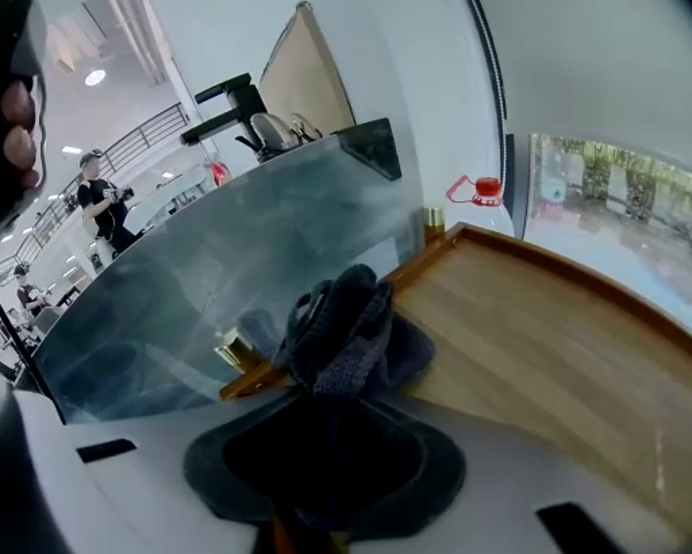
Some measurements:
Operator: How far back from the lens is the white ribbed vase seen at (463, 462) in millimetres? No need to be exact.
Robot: Not in view.
Operator: Can the camera see the cloth right now?
Robot: Yes.
